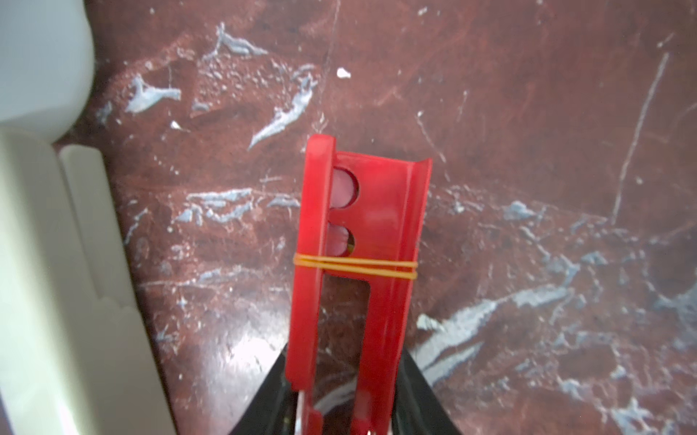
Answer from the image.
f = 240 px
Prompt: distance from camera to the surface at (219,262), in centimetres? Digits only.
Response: 10.7

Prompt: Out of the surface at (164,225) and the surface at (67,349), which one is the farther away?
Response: surface at (164,225)

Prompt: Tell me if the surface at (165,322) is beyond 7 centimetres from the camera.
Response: yes

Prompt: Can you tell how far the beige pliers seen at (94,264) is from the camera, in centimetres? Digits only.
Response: 9.4

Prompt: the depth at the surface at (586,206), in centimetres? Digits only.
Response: 9.4

